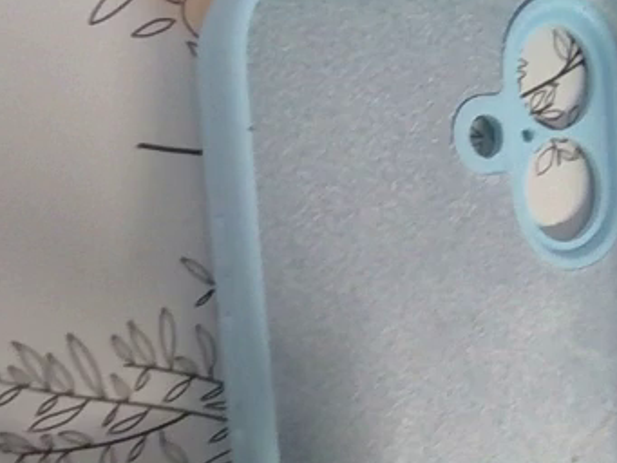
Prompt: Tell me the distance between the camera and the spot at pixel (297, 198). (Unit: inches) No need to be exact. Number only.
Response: 4

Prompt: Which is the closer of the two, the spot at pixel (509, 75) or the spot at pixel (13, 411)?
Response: spot at pixel (13, 411)

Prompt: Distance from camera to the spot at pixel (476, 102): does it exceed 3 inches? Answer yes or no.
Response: Yes

